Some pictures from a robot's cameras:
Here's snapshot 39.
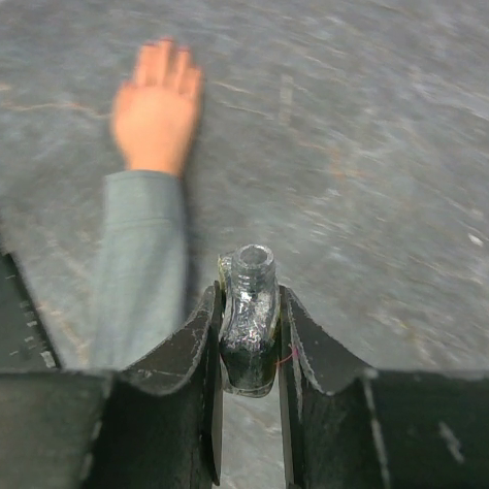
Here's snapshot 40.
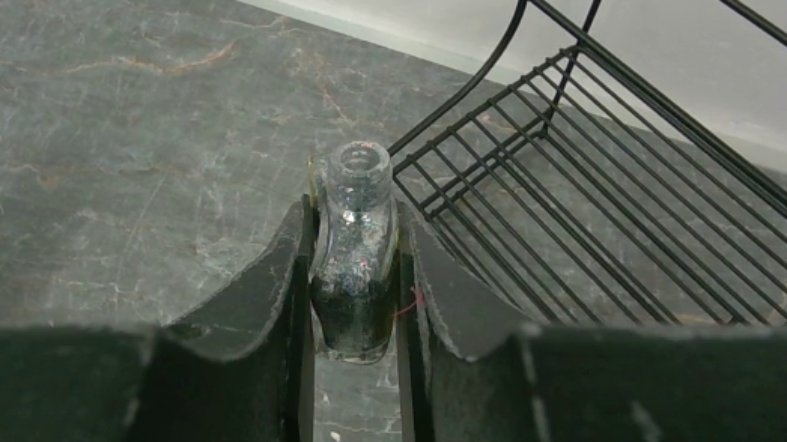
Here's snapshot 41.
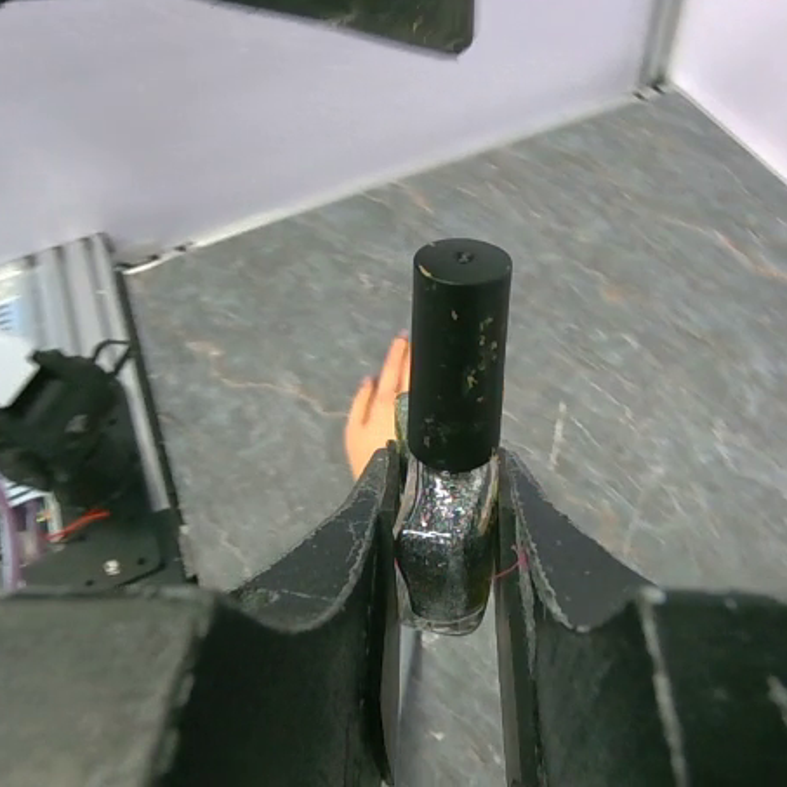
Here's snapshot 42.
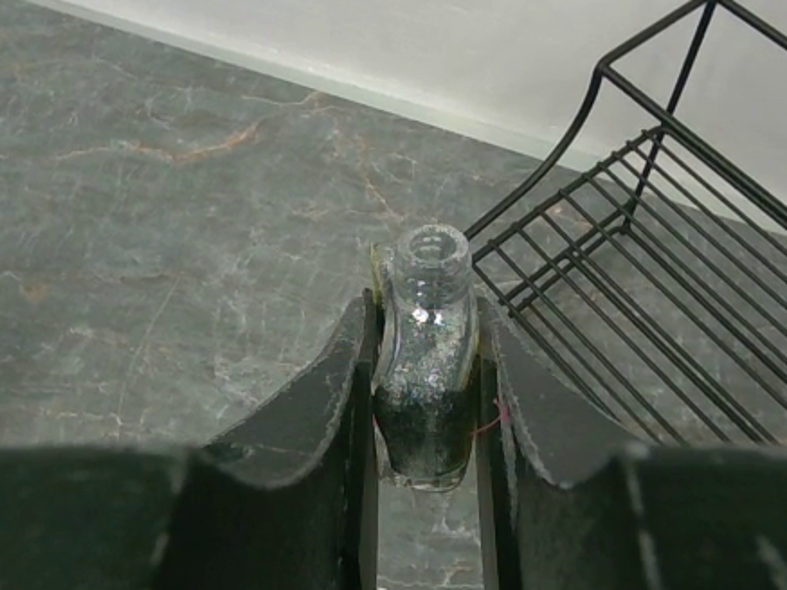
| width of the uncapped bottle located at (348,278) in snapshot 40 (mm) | 16 |
